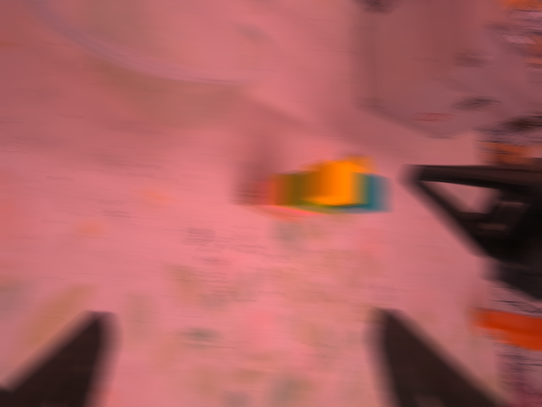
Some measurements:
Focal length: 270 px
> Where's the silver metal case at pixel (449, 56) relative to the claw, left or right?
right
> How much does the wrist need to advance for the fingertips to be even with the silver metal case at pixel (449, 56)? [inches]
roughly 13.0 inches
